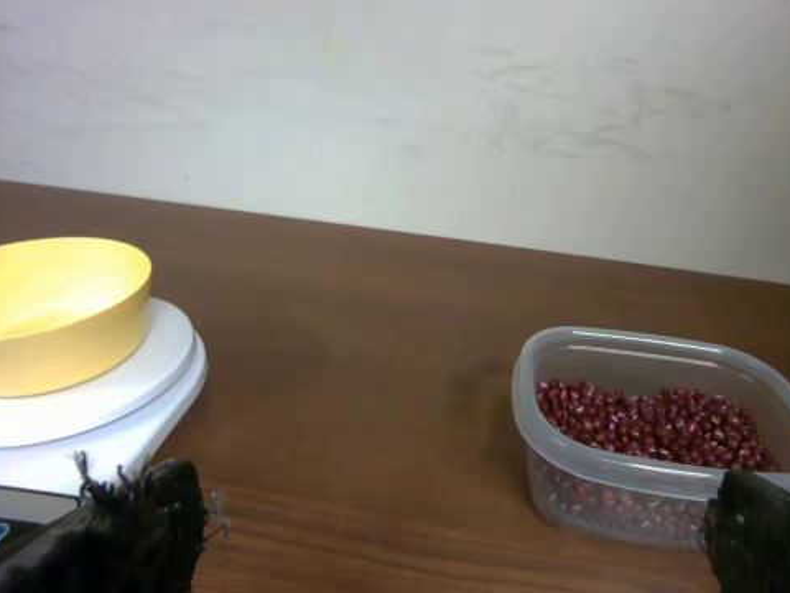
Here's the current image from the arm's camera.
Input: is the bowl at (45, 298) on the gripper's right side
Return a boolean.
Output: False
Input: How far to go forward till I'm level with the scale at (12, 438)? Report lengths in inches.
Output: Roughly 5in.
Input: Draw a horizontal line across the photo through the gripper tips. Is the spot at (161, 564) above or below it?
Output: Below.
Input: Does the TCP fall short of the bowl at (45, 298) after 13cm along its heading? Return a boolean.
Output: True
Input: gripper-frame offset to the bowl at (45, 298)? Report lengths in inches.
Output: Left by 11in, down by 3in and forward by 9in.
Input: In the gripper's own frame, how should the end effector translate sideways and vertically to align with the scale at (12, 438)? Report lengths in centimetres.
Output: Left by 23cm and down by 11cm.
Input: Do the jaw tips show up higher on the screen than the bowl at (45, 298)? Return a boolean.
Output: False.
